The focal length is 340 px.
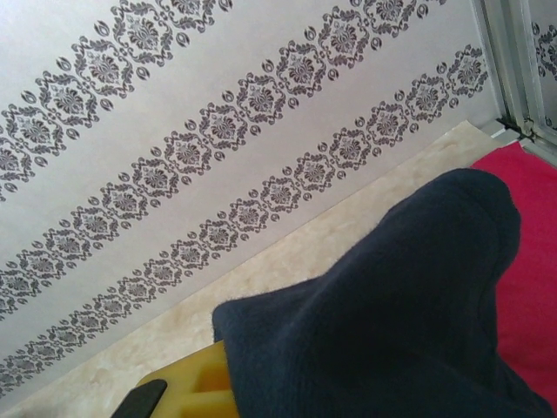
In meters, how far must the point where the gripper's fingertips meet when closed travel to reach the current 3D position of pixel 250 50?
0.37

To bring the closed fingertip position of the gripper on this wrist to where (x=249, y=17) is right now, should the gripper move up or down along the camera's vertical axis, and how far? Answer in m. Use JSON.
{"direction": "up", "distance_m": 0.247}

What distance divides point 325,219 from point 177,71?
11.38 inches

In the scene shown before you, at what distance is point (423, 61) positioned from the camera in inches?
16.76

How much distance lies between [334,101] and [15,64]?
14.28 inches

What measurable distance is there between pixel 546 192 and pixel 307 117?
0.887ft

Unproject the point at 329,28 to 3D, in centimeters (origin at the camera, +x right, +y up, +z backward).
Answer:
(5.8, 21.0, -38.8)

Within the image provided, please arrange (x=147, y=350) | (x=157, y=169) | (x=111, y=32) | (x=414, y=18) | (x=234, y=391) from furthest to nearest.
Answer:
1. (x=147, y=350)
2. (x=157, y=169)
3. (x=414, y=18)
4. (x=111, y=32)
5. (x=234, y=391)

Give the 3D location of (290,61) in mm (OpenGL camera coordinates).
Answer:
(14, 178, -402)

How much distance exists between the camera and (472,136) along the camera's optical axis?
46.3 cm

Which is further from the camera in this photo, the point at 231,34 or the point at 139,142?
the point at 139,142

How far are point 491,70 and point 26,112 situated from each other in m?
0.58

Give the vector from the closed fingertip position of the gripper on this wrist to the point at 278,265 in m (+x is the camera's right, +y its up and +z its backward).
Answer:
(0.000, -0.044, -0.429)

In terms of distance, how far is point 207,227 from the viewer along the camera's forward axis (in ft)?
1.73

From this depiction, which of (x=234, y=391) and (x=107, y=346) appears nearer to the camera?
(x=234, y=391)

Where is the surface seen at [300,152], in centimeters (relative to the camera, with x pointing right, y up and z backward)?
(3.0, 8.3, -47.5)

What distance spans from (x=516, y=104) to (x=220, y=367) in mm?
532

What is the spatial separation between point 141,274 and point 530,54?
24.30 inches

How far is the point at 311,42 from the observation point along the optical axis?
394 millimetres

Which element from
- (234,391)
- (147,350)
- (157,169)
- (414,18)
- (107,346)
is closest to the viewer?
(234,391)

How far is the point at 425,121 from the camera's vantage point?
47.5cm

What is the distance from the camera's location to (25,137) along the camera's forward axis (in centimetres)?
40.7

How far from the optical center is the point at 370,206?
48.8 centimetres

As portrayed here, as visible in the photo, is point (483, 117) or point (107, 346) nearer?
point (483, 117)

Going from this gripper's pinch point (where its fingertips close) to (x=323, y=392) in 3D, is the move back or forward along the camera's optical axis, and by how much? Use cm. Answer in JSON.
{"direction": "back", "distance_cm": 3.3}

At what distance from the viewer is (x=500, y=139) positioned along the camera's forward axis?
1.476 feet

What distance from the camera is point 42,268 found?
0.52 metres
